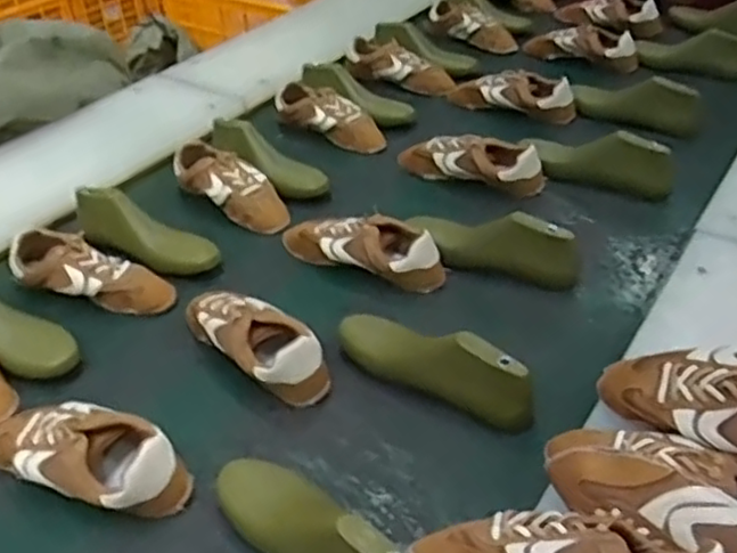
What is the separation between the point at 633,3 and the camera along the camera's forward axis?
1.76 m

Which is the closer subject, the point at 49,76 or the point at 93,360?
the point at 93,360

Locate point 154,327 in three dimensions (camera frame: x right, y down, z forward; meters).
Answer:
(-0.278, 0.066, 0.990)

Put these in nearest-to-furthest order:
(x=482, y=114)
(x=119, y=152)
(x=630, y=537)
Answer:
(x=630, y=537), (x=119, y=152), (x=482, y=114)

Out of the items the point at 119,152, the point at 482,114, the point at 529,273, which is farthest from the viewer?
the point at 482,114

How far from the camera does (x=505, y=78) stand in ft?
4.76

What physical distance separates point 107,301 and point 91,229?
0.14 m

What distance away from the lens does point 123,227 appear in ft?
3.55

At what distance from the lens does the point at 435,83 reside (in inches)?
61.03

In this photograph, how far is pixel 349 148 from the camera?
1.36 metres

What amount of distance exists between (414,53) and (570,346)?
824mm

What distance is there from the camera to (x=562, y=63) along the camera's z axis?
1721mm

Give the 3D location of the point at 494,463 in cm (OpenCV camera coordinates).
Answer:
(13.3, 19.6, 80.6)

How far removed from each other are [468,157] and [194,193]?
1.462ft

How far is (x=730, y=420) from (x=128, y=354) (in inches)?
26.99

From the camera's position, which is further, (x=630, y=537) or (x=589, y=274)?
(x=589, y=274)

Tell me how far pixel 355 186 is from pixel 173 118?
374mm

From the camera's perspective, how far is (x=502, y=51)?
5.637 feet

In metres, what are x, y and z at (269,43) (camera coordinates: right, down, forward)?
(-0.213, -0.499, 1.609)

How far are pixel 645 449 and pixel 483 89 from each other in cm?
93.0

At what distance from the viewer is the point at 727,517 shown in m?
0.61

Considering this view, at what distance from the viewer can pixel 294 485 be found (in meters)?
0.71
